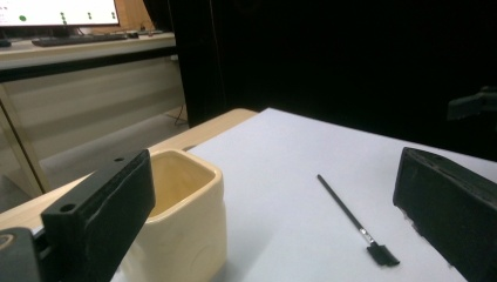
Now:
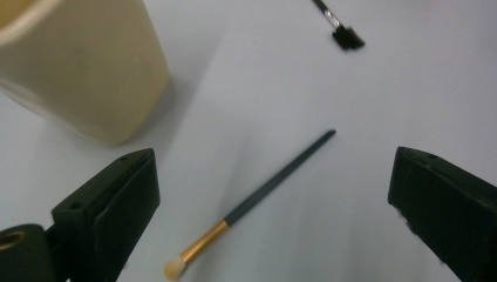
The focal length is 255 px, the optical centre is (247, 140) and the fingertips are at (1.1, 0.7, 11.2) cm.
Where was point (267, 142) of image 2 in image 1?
out of view
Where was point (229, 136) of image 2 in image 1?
out of view
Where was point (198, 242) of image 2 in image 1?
out of view
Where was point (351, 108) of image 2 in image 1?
out of view
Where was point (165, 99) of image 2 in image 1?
[217, 278]
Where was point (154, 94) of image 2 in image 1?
[210, 272]
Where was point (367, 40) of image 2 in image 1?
[401, 259]
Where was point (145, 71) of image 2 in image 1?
[211, 251]
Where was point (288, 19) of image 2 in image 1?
[328, 230]
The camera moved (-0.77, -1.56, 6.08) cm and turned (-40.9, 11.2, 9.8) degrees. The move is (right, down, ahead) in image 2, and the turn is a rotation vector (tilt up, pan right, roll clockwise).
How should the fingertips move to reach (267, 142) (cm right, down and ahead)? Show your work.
Same point in image 1: out of view, so can't triangulate
Depth: about 19.9 cm
Right of the camera = (x - centre x) * depth / focal length = (267 - 247) * 19.9 / 255 = 1.6 cm
Down from the camera = (y - centre y) * depth / focal length = (142 - 140) * 19.9 / 255 = 0.2 cm
From the fingertips = (right, down, depth) - fingertips = (1.6, 0.2, 19.9) - (1.1, 0.7, 11.2) = (0.5, -0.5, 8.7) cm
Between the fingers? no
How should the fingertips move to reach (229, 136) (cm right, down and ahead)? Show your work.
Same point in image 1: out of view, so can't triangulate
Depth: about 20.0 cm
Right of the camera = (x - centre x) * depth / focal length = (229 - 247) * 20.0 / 255 = -1.4 cm
Down from the camera = (y - centre y) * depth / focal length = (136 - 140) * 20.0 / 255 = -0.3 cm
From the fingertips = (right, down, depth) - fingertips = (-1.4, -0.3, 20.0) - (1.1, 0.7, 11.2) = (-2.5, -1.0, 8.8) cm
Between the fingers? no
